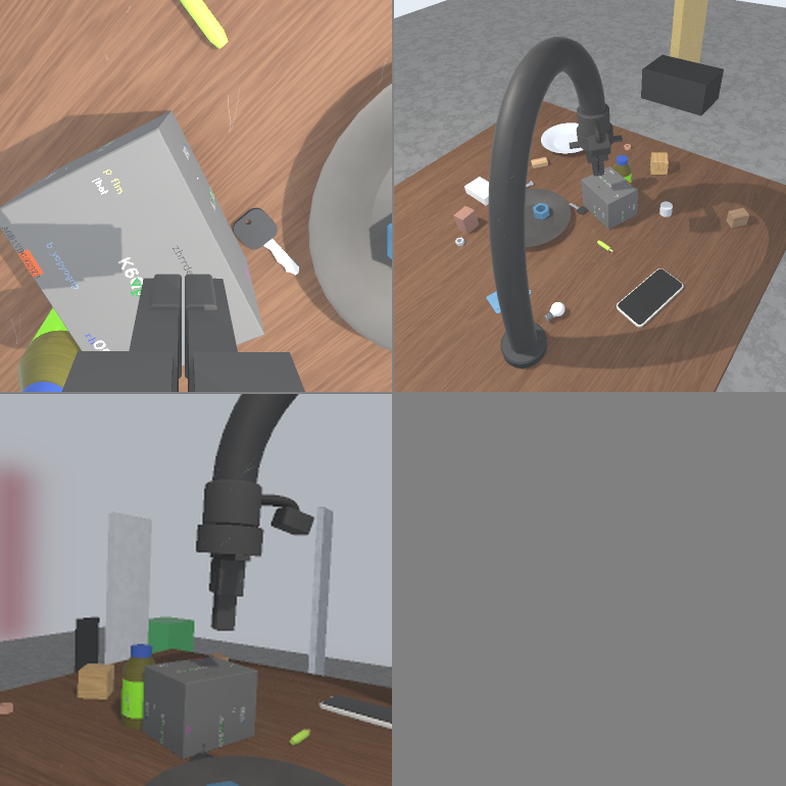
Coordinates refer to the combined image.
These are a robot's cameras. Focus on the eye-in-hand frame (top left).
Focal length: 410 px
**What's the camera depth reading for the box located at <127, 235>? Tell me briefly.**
Approximately 19.4 cm.

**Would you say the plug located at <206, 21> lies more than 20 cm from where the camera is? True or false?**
True.

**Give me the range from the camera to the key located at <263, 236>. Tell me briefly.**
About 28.7 cm from the camera.

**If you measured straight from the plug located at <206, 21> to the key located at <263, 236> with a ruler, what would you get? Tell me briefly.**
Approximately 14.4 cm.

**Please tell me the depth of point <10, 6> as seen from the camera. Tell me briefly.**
24.7 cm or so.

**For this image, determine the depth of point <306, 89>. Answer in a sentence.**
The camera is 26.0 cm from point <306, 89>.

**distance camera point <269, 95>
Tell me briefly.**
26.2 cm from the camera.

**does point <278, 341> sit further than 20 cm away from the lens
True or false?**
True.

